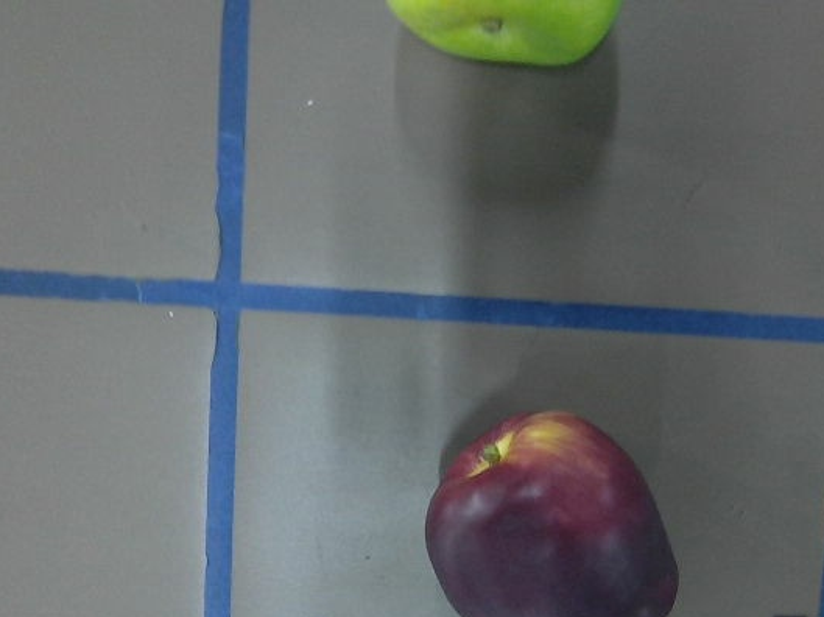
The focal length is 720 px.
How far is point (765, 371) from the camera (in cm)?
27.3
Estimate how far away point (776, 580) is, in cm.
28.2
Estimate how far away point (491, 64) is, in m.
0.255
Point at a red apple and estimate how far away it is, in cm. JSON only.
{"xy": [549, 544], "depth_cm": 21.8}
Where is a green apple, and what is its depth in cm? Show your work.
Position in the image: (527, 31)
Edge pixels: (413, 32), (608, 32)
Size in pixels = 608 - 413 = 195 px
Real size ≈ 6.3 cm
Distance from the camera = focal length * real size / size in pixels = 720 * 6.3 / 195 = 23.3 cm
